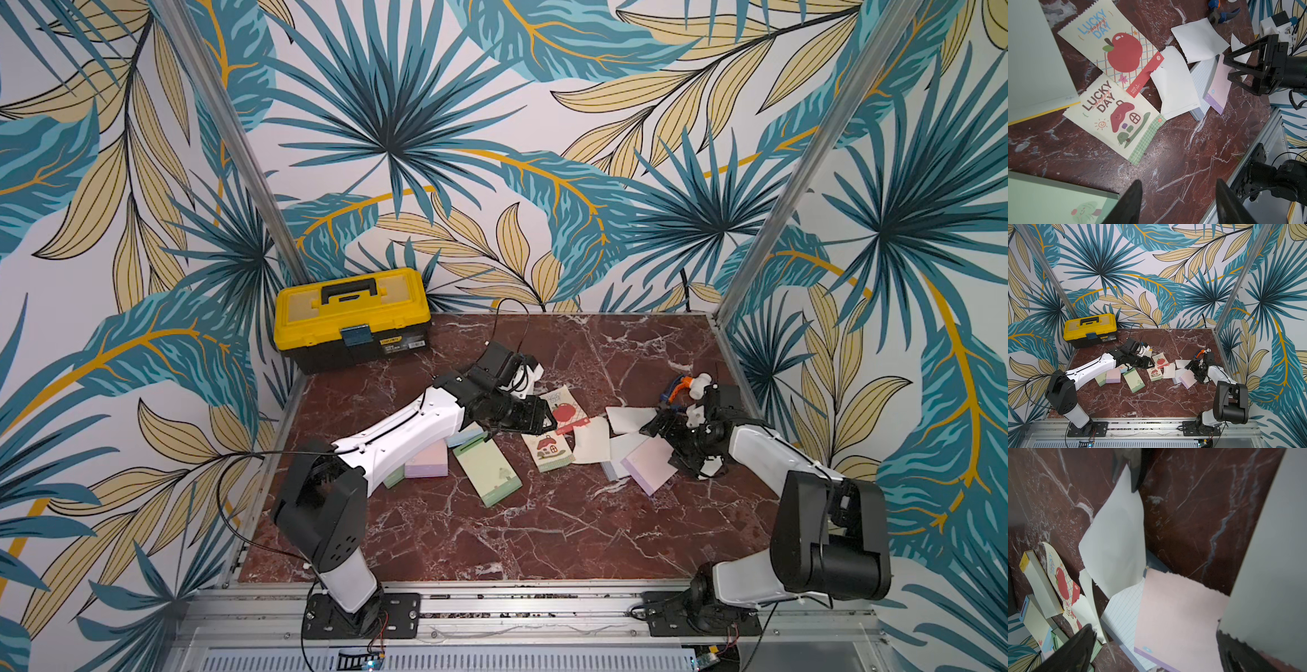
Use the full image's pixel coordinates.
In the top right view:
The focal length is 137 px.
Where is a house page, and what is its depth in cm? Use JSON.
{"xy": [1118, 116], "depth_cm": 21.6}
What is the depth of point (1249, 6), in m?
0.512
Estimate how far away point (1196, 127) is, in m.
0.312
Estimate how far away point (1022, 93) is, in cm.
14.6
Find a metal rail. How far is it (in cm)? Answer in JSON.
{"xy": [1264, 133], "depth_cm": 51.0}
